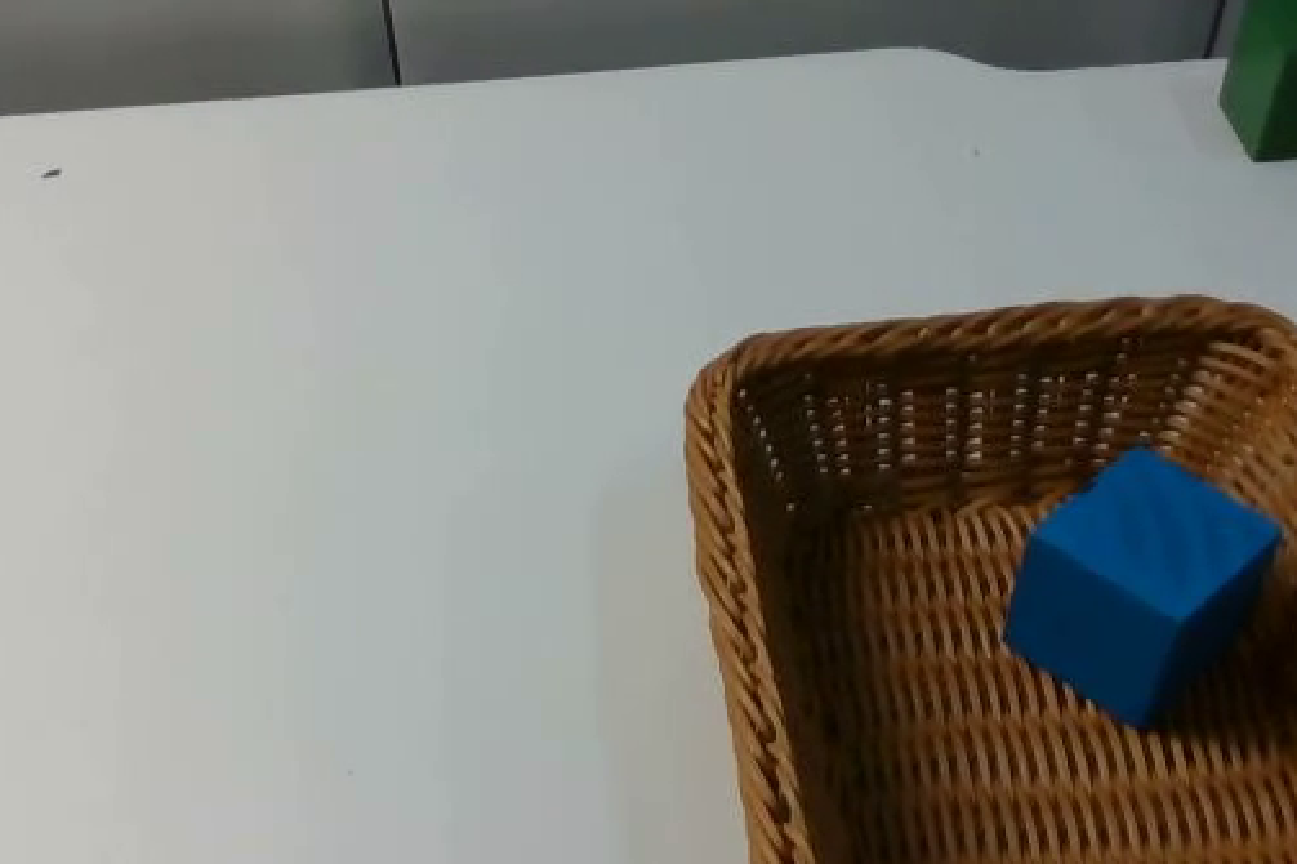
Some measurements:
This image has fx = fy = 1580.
grip width for the blue cube: 3 inches
the blue cube distance to camera: 17 inches
